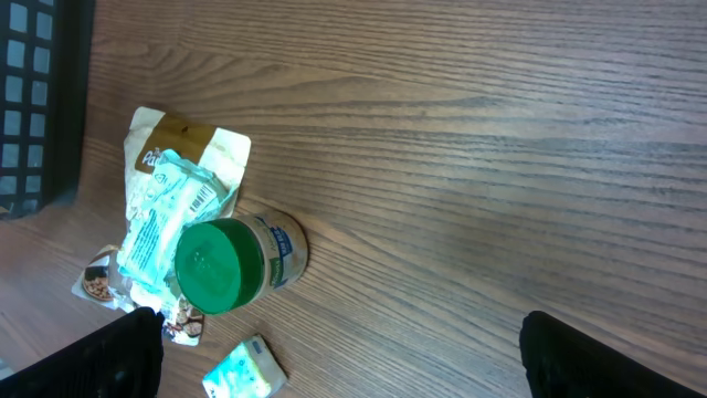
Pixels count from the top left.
8 centimetres of clearance, enough for the jar? Answer in JSON.
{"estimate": true}
Work out how far the jar is from the camera's viewpoint. Give it in centimeters. Answer in JSON.
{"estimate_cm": 24.0}
I'm curious how long the jar is. Give it in centimeters. Answer in JSON.
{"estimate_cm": 9.9}
